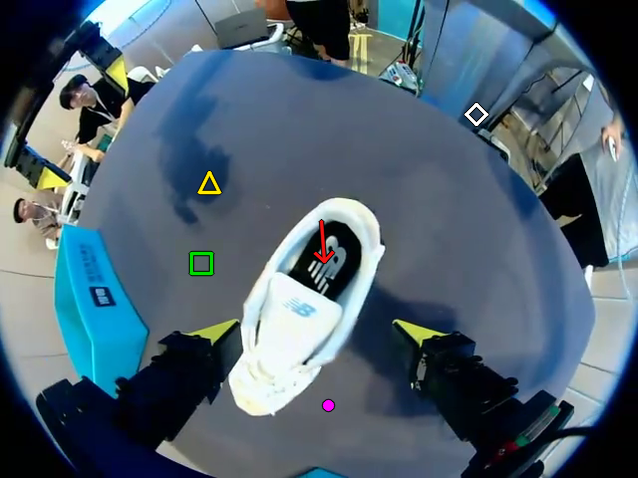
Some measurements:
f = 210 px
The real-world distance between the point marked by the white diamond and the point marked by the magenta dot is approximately 83 cm.
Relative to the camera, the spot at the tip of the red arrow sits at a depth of 21 cm.
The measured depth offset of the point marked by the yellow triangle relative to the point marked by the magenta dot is 7 cm.
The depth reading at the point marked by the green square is 29 cm.
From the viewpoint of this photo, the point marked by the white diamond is 43 cm away.
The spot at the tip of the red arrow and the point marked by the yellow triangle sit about 24 cm from each other.
